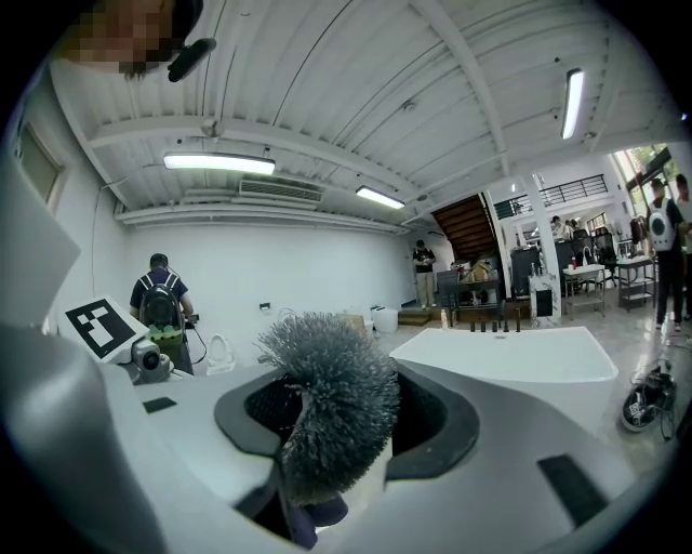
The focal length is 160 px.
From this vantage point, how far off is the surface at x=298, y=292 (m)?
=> 2.80
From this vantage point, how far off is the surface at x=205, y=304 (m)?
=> 1.92
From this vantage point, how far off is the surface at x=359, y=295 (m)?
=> 3.57
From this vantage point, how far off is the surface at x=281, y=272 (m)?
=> 2.66
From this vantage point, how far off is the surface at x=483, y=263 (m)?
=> 2.76
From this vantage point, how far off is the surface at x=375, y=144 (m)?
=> 1.73
